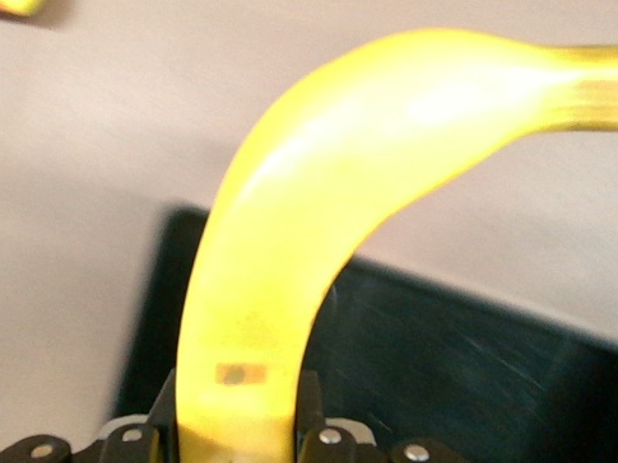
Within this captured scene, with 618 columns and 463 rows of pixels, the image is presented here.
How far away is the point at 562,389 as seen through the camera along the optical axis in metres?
0.35

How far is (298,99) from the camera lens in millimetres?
101

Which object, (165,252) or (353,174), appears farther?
(165,252)

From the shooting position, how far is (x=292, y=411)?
0.12 metres

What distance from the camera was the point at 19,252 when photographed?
15.01 inches

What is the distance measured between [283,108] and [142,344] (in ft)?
1.06

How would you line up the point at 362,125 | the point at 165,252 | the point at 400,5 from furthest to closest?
the point at 165,252
the point at 400,5
the point at 362,125

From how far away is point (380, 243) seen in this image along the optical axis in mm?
357

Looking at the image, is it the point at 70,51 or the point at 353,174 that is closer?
the point at 353,174

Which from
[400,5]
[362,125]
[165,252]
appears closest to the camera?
[362,125]

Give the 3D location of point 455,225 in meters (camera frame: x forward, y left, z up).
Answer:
(0.352, -0.102, 0.004)

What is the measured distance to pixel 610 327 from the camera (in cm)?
34.6

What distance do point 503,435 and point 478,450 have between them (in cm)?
2.1

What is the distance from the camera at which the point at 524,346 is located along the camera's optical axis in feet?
1.15

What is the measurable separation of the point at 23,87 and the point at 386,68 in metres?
0.37

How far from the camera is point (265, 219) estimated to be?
10.1 cm

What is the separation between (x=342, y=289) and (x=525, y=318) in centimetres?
12.7

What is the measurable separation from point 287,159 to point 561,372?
0.33 meters

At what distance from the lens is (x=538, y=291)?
349 mm

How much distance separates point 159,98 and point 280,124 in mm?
294

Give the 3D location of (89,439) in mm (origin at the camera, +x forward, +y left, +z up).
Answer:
(387, 177, -169)

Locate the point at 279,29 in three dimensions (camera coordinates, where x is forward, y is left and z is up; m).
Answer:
(0.353, 0.021, 0.145)

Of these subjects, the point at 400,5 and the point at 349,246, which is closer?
the point at 349,246
